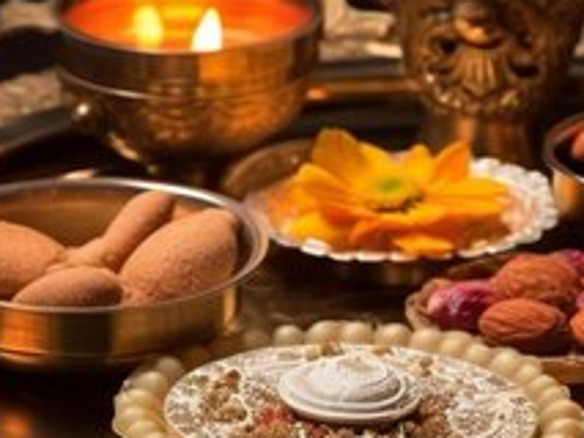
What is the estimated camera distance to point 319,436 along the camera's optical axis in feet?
5.96

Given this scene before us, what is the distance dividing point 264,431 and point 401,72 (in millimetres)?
691

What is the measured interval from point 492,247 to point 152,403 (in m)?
0.33

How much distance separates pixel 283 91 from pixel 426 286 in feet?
0.80

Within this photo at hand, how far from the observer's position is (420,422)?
1833mm

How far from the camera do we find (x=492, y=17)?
7.23 feet

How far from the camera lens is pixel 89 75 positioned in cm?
223

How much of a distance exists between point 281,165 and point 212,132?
0.07 m

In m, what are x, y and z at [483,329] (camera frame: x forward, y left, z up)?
(1.98, -0.11, -0.07)

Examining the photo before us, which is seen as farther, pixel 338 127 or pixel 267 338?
pixel 338 127

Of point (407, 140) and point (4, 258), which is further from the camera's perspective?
point (407, 140)

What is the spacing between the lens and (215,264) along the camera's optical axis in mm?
1986

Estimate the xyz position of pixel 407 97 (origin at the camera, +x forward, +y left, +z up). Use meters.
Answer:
(2.45, -0.08, 0.09)

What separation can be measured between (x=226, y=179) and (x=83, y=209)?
19 cm

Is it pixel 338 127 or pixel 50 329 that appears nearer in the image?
pixel 50 329

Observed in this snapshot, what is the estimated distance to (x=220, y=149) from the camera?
7.41 ft

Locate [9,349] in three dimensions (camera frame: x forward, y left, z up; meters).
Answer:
(1.95, 0.16, -0.08)

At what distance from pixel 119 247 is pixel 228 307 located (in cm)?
9

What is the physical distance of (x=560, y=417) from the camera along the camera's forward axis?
186cm

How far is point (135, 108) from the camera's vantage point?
2.22 metres

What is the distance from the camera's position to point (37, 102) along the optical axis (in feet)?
7.94
